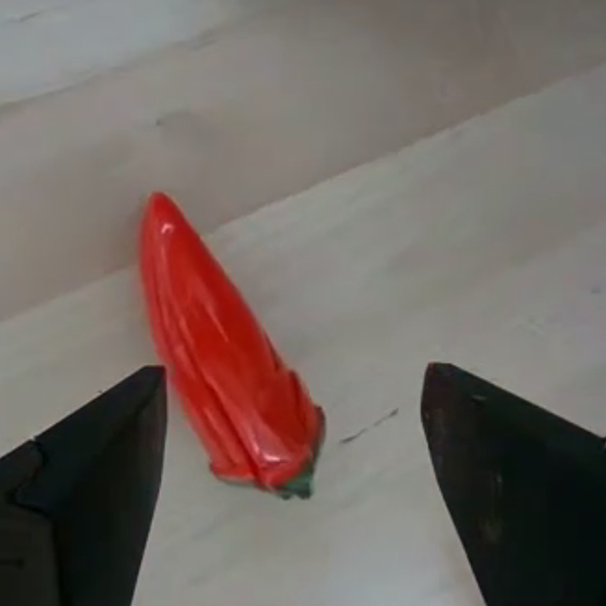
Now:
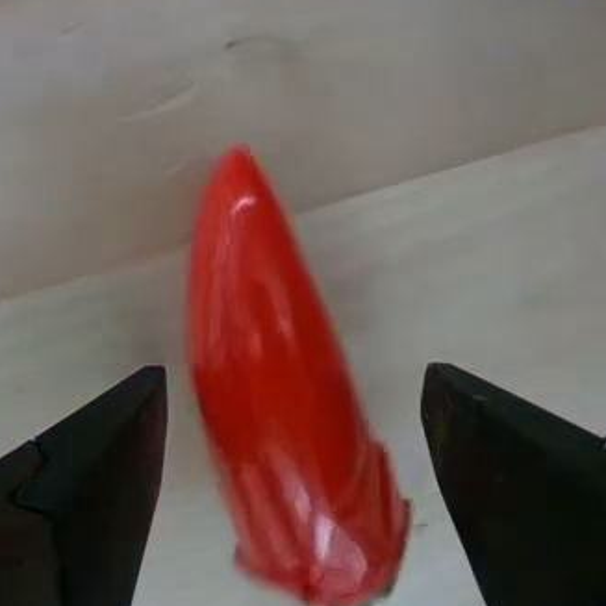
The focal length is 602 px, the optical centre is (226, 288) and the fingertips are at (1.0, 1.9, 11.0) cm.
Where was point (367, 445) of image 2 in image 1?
[282, 375]
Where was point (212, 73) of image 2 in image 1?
[147, 143]
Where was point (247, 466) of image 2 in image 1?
[205, 404]
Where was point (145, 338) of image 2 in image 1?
[118, 329]
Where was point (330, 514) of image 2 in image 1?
[264, 423]
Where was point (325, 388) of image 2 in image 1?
[246, 344]
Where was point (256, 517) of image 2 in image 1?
[217, 437]
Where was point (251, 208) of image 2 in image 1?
[171, 232]
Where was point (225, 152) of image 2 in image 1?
[150, 197]
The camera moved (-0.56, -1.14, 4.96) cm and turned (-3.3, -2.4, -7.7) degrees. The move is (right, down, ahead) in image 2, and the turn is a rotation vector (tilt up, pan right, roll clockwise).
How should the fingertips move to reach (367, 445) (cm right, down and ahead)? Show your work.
Same point in image 1: (282, 375)
Lens distortion: small
Corrected for the turn = (282, 375) rotated by (3.3, 2.4, 7.7) degrees = (297, 349)
Parallax in y = 349 - 445 = -96 px
Pixels from centre = 349 - 288 = 61 px
Depth = (focal length * move down - pixels from centre * move ahead) / parallax = (602 * (-1.14) - 61 * 4.96) / (-96) = (-686.28 - 302.56) / (-96) = -988.84 / (-96) = 10.3 cm
Right of the camera = (x - centre x) * depth / focal length = (367 - 226) * 10.3 / 602 = 2.4 cm
Down from the camera = (y - centre y) * depth / focal length = (445 - 288) * 10.3 / 602 = 2.7 cm
From the fingertips = (right, down, depth) - fingertips = (2.4, 2.7, 10.3) - (1.0, 1.9, 11.0) = (1.4, 0.8, -0.7) cm
Is that point where the fingertips would close? yes
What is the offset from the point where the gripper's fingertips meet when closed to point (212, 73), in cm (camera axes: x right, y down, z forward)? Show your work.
Same point in image 1: (147, 143)
Lens distortion: small
Corrected for the turn = (147, 143) rotated by (3.3, 2.4, 7.7) degrees = (194, 99)
Parallax in y = 99 - 73 = 26 px
Pixels from centre = 99 - 288 = -189 px
Depth = (focal length * move down - pixels from centre * move ahead) / parallax = (602 * (-1.14) - (-189) * 4.96) / 26 = (-686.28 - (-937.44)) / 26 = 251.16 / 26 = 9.7 cm
Right of the camera = (x - centre x) * depth / focal length = (212 - 226) * 9.7 / 602 = -0.2 cm
Down from the camera = (y - centre y) * depth / focal length = (73 - 288) * 9.7 / 602 = -3.5 cm
From the fingertips = (right, down, depth) - fingertips = (-0.2, -3.5, 9.7) - (1.0, 1.9, 11.0) = (-1.2, -5.4, -1.3) cm
Is that point where the fingertips would close? no
